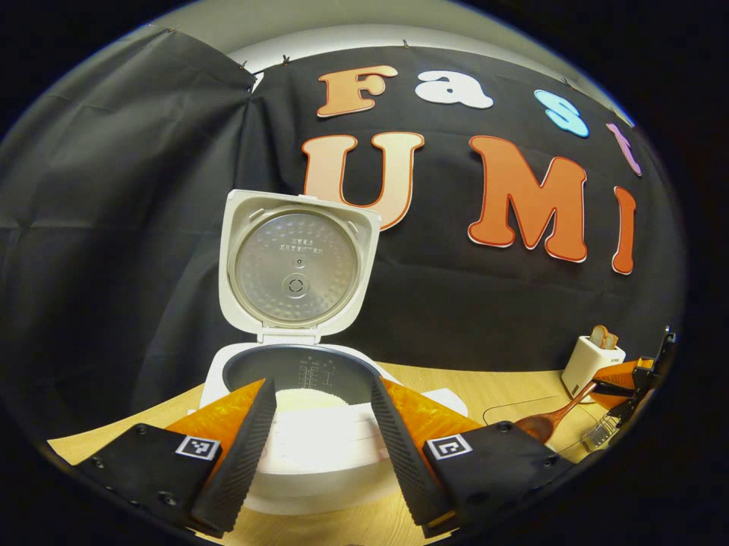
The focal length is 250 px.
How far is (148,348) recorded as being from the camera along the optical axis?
44.2cm

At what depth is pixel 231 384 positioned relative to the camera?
0.747 ft

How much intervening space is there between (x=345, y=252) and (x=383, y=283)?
24.3cm

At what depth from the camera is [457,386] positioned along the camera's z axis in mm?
551

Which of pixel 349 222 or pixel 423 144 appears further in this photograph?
pixel 423 144

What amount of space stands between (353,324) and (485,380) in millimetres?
432

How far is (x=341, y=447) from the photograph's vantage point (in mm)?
113

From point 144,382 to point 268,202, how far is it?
2.235 feet

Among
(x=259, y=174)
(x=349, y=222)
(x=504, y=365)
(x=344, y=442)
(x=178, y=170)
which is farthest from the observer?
(x=259, y=174)

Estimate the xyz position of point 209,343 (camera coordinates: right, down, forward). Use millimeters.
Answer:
(-469, 251, 606)

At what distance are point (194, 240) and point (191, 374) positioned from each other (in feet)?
1.557

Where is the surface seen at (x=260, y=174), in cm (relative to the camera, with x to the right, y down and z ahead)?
(-33.9, -38.8, 71.4)

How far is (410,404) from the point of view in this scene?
109 millimetres

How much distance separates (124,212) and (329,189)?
548 millimetres

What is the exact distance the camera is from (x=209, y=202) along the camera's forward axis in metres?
0.610

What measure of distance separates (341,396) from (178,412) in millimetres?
330

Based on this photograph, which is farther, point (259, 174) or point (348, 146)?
point (259, 174)

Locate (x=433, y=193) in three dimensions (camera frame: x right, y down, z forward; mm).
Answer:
(172, -215, 546)

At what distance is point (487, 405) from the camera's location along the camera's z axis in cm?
44.9

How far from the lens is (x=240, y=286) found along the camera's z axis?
33.5cm

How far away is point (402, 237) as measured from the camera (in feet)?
1.899

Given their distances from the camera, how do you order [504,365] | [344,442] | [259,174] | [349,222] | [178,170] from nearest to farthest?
1. [344,442]
2. [349,222]
3. [178,170]
4. [504,365]
5. [259,174]

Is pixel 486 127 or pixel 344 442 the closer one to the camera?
pixel 344 442
